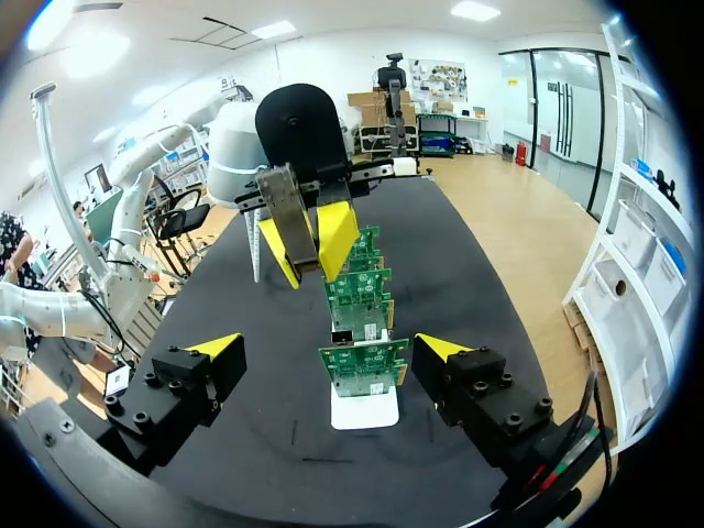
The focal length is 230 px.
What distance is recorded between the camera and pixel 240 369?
0.095 metres

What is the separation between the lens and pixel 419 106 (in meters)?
3.171

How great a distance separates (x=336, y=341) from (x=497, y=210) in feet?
7.830

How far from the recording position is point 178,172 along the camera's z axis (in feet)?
8.454

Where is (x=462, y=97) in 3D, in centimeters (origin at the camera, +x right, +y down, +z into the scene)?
(223.8, -283.9, 296.1)

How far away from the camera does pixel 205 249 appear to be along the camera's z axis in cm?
195.2

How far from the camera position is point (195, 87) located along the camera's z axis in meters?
2.776

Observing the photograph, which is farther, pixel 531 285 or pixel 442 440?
pixel 531 285

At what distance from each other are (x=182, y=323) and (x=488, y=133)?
16.430 ft

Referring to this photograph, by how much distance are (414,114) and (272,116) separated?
337.7cm

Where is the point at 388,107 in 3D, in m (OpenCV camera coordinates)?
(0.520, -1.498, 1.941)

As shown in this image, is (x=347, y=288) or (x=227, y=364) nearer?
(x=227, y=364)

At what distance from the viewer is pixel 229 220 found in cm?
253.7

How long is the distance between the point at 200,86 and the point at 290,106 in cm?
463.9

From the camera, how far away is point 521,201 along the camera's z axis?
1951 mm

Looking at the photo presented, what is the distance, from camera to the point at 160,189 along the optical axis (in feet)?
7.555

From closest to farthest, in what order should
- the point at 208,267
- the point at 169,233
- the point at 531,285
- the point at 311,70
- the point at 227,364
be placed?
the point at 227,364, the point at 208,267, the point at 531,285, the point at 169,233, the point at 311,70

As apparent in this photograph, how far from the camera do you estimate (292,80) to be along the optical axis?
9.287 feet

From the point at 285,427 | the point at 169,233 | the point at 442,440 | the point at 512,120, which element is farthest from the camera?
the point at 512,120

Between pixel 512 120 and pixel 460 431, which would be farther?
pixel 512 120

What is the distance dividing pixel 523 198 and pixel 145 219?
3.529m

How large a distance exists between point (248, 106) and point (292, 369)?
15.06 inches

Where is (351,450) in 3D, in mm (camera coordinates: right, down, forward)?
(16, 218, 193)
